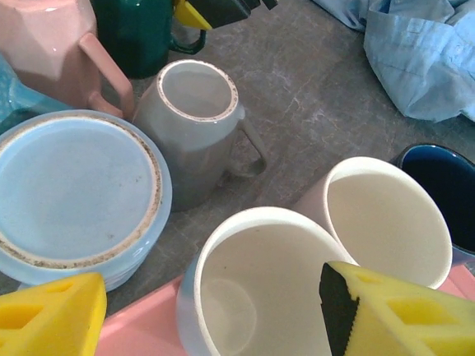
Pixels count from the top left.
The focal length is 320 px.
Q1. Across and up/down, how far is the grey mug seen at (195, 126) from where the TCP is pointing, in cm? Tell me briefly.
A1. 1.0 centimeters left and 0.7 centimeters up.

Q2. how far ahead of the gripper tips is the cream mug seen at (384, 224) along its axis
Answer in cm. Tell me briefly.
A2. Around 10.6 centimeters to go.

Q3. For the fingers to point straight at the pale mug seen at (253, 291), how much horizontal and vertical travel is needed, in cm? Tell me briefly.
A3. Just 3.0 centimeters right and 11.2 centimeters down.

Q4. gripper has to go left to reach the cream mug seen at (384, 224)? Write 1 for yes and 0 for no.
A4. 0

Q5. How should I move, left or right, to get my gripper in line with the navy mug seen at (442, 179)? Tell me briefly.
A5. Easy: right.

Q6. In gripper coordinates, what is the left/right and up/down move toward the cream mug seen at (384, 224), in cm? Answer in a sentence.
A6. Move 11.5 centimeters right and 6.0 centimeters down.

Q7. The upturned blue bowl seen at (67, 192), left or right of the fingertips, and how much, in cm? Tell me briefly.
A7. Something like 7.5 centimeters left.

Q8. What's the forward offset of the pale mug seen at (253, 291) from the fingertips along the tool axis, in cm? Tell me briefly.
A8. Something like 9.7 centimeters.

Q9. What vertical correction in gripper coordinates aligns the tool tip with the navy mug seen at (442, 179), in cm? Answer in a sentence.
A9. Shift 5.9 centimeters down.

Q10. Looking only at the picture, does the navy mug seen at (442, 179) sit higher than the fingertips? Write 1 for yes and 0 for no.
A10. 1.

